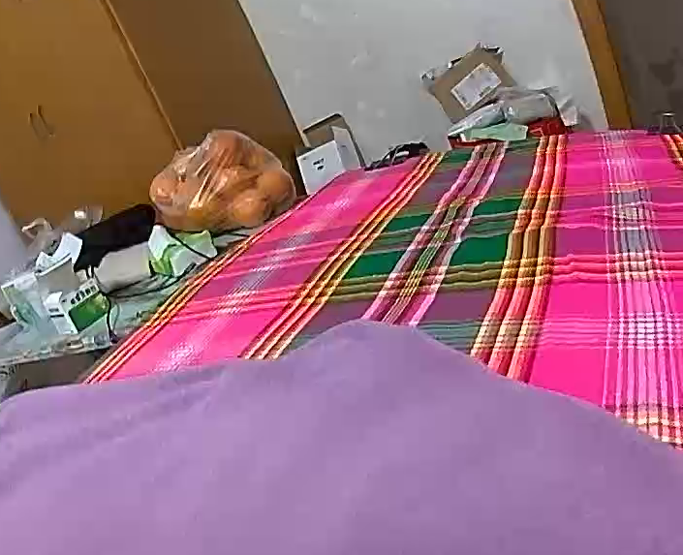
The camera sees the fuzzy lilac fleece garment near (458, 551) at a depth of 15 centimeters.
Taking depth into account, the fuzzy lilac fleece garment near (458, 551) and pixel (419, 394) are 7 centimeters apart.
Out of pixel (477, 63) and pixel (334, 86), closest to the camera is pixel (477, 63).
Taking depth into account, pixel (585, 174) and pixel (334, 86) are 148 centimeters apart.
